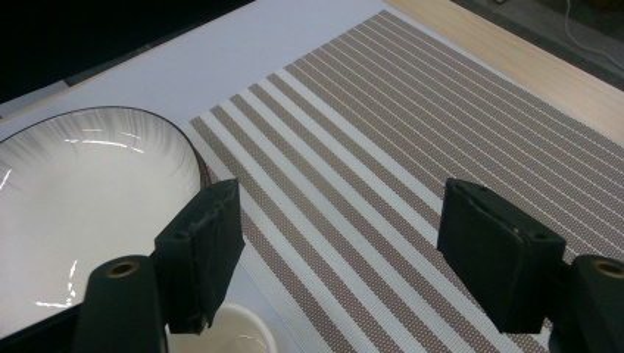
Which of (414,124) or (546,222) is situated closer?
(546,222)

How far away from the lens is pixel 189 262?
6.7 cm

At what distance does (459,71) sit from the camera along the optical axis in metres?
0.33

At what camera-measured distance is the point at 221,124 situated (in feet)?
1.00

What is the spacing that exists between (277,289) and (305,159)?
0.362ft

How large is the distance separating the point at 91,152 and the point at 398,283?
0.882 feet

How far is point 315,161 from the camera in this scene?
278 mm

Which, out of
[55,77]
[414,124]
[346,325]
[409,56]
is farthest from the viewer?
[55,77]

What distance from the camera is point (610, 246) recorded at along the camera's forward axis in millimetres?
229

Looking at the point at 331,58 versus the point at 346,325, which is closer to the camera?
the point at 346,325

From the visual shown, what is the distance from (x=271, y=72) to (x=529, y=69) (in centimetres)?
28.4

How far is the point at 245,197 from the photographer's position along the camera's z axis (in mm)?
263

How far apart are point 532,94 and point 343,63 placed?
186 mm

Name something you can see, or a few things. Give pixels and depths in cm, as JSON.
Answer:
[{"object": "mat", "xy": [412, 147], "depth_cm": 28.0}, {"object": "plates", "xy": [80, 199], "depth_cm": 26.1}]

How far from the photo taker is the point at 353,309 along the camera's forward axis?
0.21 metres

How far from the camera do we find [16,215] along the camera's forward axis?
0.24 meters

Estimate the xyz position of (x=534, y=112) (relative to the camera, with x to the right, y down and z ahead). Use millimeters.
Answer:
(207, -59, 294)

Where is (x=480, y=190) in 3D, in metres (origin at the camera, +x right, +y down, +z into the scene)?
(0.047, 0.004, 0.089)
